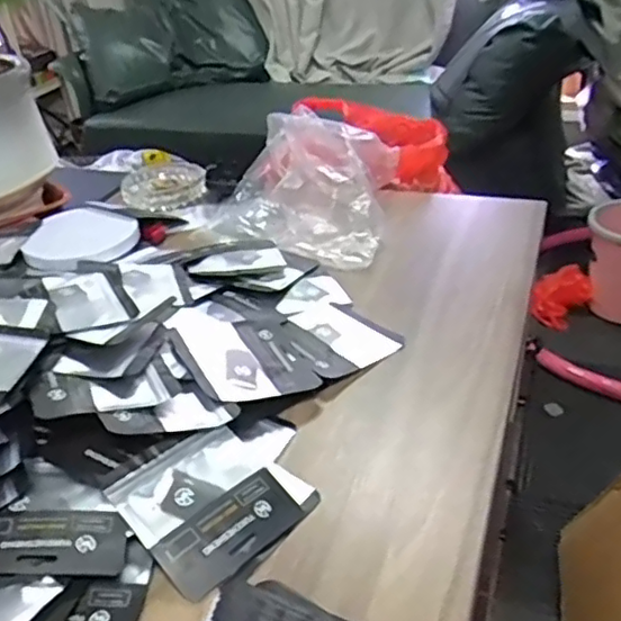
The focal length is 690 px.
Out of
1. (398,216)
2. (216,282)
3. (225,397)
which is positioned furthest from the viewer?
(398,216)

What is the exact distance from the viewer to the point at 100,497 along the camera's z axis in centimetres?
46.5

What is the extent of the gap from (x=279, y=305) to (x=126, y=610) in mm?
359

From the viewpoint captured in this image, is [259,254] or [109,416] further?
[259,254]

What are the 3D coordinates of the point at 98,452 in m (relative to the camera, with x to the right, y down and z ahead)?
(-0.154, 0.103, 0.494)

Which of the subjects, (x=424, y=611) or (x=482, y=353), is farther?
(x=482, y=353)

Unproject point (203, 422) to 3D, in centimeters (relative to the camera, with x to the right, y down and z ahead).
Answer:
(-8.1, 8.4, 51.4)

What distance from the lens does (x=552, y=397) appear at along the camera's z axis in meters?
1.696

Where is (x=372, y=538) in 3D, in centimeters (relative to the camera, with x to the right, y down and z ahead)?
(4.3, 15.7, 47.7)

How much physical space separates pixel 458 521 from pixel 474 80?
1.881m

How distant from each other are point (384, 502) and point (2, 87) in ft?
2.258

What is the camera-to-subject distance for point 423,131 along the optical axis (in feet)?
3.743

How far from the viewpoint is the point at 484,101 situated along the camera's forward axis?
6.995 feet

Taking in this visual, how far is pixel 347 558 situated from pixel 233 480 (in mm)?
98

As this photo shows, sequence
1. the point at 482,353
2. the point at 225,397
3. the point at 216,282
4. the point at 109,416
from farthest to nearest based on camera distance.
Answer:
the point at 216,282 > the point at 482,353 > the point at 225,397 > the point at 109,416

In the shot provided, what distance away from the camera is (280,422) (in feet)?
1.872

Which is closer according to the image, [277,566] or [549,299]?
[277,566]

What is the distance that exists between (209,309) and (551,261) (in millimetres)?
1627

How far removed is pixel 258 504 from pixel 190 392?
11.2 cm

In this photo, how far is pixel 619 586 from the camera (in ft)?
3.785

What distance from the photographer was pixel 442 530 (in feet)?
1.539

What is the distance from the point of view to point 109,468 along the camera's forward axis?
483 millimetres

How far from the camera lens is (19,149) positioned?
0.888 metres
